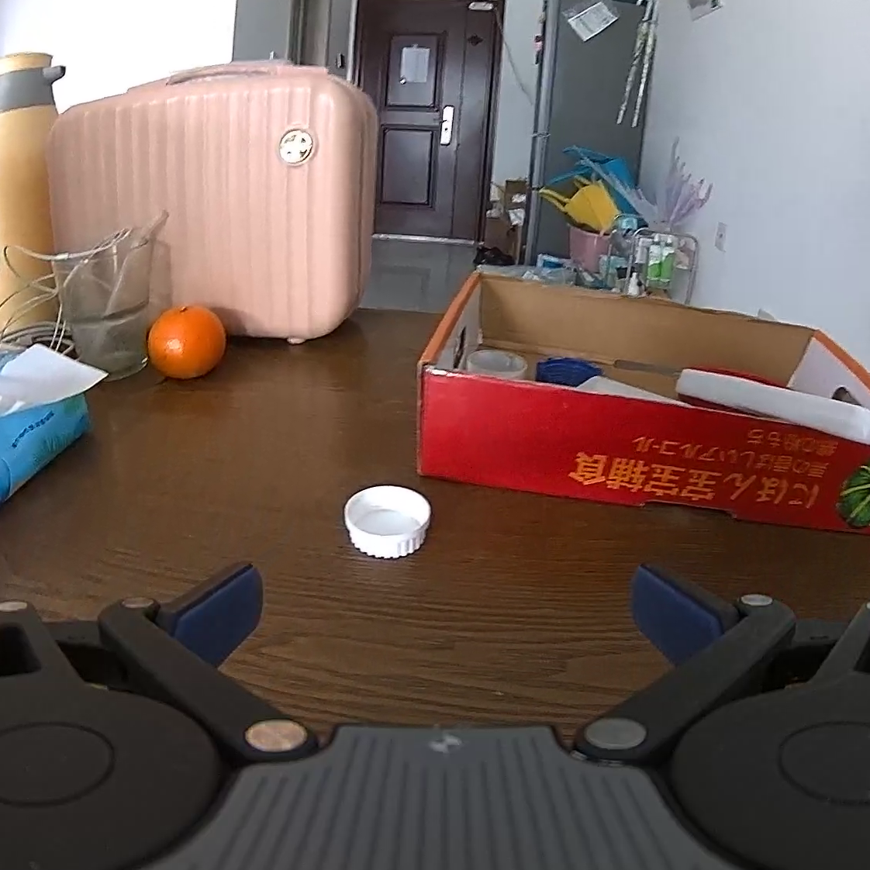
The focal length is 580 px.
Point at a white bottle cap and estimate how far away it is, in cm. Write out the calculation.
Location: (388, 521)
Opposite edges: (343, 522), (430, 522)
Size in pixels = 430 - 343 = 87 px
Actual size: about 4.2 cm
Distance from the camera = focal length * actual size / size in pixels = 580 * 4.2 / 87 = 28.0 cm
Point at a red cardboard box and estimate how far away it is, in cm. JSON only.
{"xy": [669, 451], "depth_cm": 29.5}
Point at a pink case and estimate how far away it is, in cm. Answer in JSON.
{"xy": [212, 195], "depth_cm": 41.8}
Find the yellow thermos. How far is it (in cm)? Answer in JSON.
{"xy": [6, 172], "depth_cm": 40.9}
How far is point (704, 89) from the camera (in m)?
1.754
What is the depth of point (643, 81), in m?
2.444
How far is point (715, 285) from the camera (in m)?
1.735
